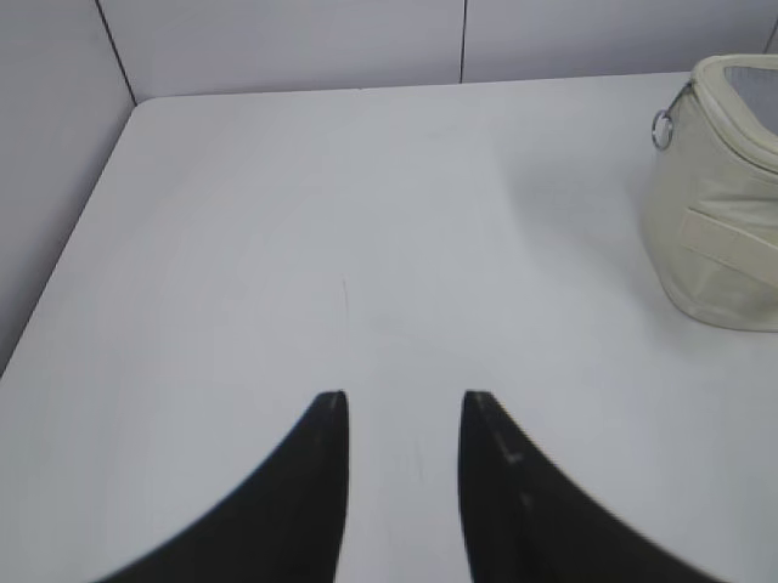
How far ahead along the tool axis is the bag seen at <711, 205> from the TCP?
11.6in
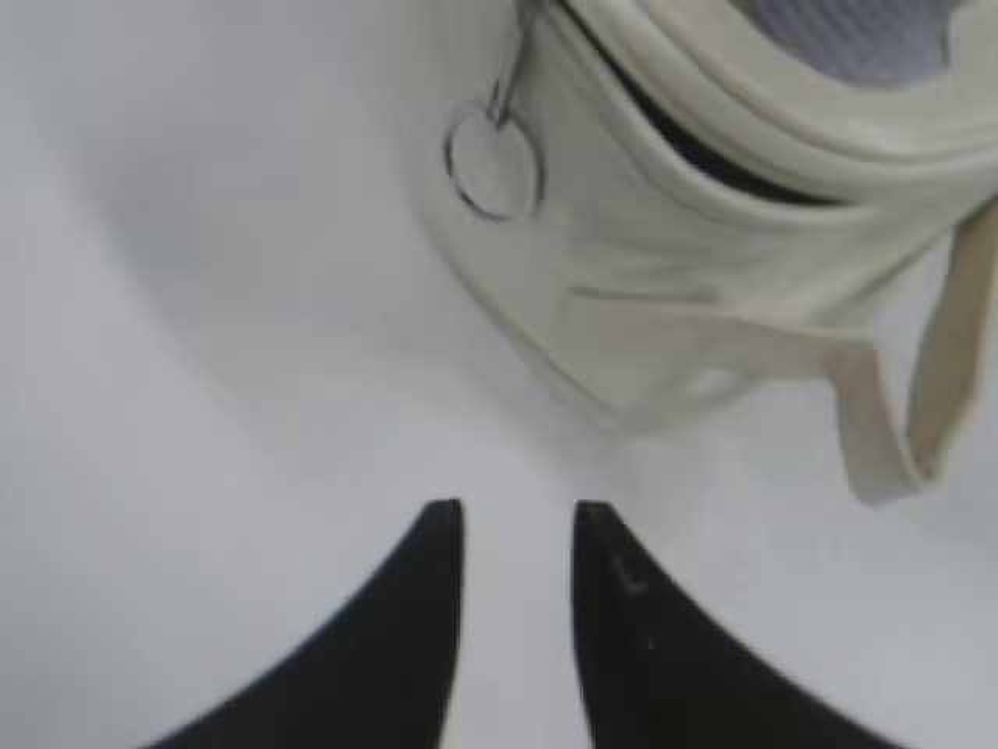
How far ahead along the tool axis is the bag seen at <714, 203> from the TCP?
2.2in
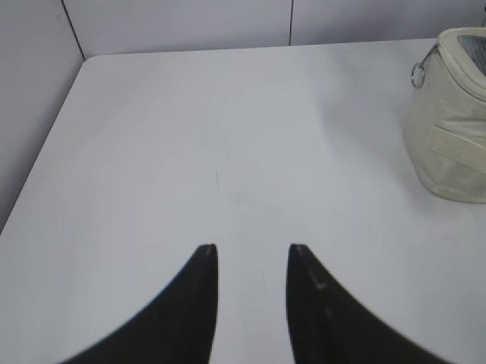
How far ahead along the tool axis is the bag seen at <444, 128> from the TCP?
11.7in
